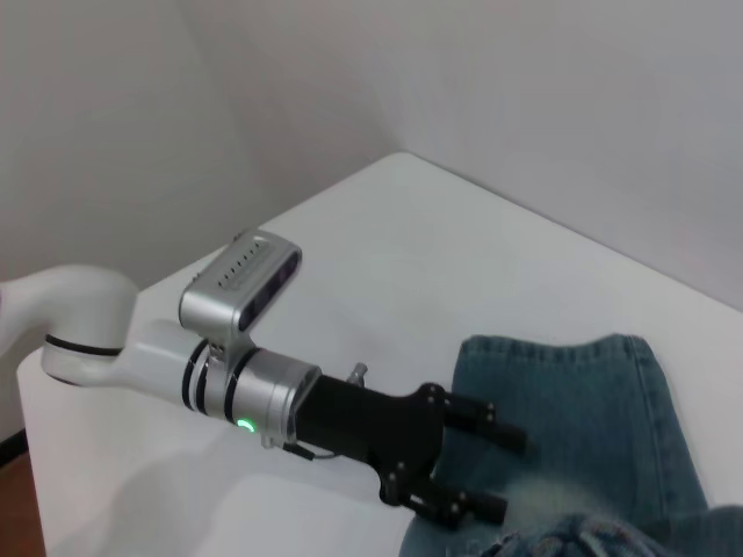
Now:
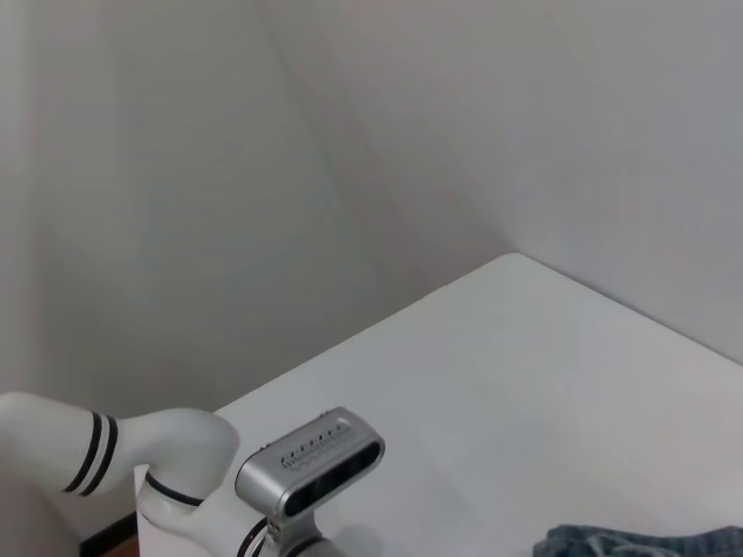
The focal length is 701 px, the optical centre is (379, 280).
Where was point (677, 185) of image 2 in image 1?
[551, 74]
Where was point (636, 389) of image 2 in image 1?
[512, 272]
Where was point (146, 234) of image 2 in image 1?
[13, 139]
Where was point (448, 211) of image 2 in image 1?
[337, 112]
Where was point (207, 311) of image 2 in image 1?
[86, 222]
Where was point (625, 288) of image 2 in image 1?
[504, 181]
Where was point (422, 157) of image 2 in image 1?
[309, 54]
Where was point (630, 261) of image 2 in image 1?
[509, 154]
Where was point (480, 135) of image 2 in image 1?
[366, 28]
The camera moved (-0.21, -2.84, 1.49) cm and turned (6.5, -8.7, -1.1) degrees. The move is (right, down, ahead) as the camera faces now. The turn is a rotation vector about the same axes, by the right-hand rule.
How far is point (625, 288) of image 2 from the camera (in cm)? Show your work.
Same point in image 1: (504, 181)
Lens distortion: small
With the camera's turn undone = (504, 181) rotated by (-6.5, 8.7, 1.1) degrees = (617, 263)
Parallax in y = 263 - 288 = -25 px
Pixels from centre = 263 - 280 = -17 px
Depth = (focal length · move down - pixels from centre · move ahead) / parallax = (701 · (-2.84) - (-17) · 1.49) / (-25) = (-1990.84 - (-25.33)) / (-25) = -1965.51 / (-25) = 78.6 cm
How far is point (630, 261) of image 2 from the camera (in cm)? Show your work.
Same point in image 1: (509, 154)
Lens distortion: small
With the camera's turn undone = (509, 154) rotated by (-6.5, 8.7, 1.1) degrees = (622, 235)
Parallax in y = 235 - 261 = -26 px
Pixels from centre = 235 - 280 = -45 px
Depth = (focal length · move down - pixels from centre · move ahead) / parallax = (701 · (-2.84) - (-45) · 1.49) / (-26) = (-1990.84 - (-67.05)) / (-26) = -1923.79 / (-26) = 74.0 cm
